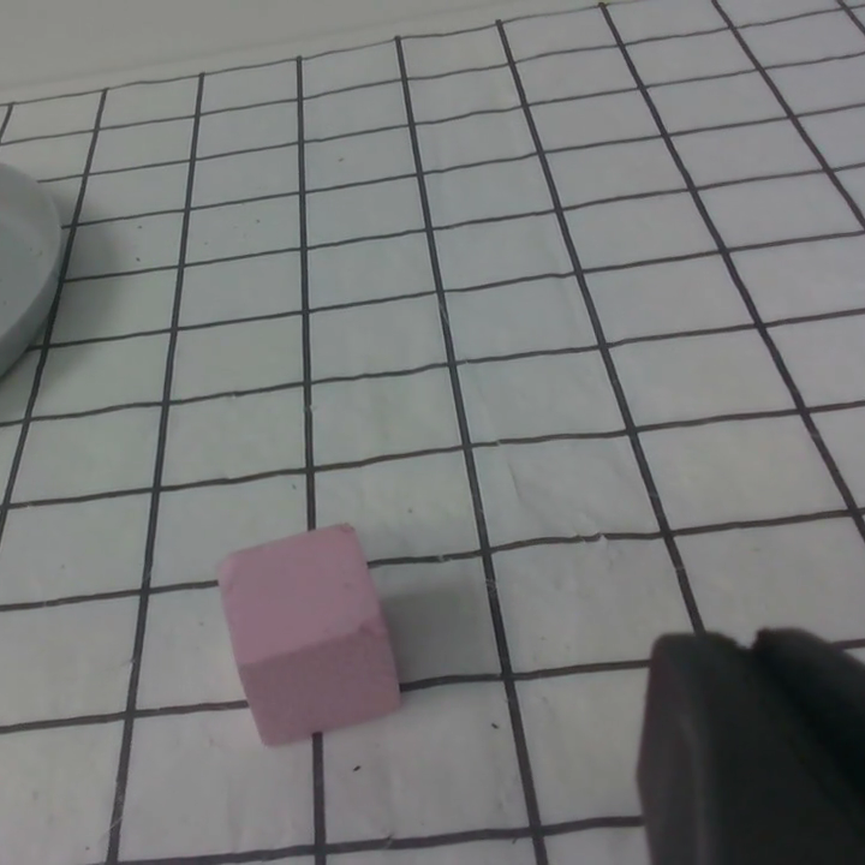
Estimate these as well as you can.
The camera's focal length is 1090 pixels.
<question>longest dimension the pink cube
Measure in centimeters.</question>
<answer>4.7</answer>
<question>In the real world, how wide is the pink cube in centimeters?</question>
<answer>3.4</answer>
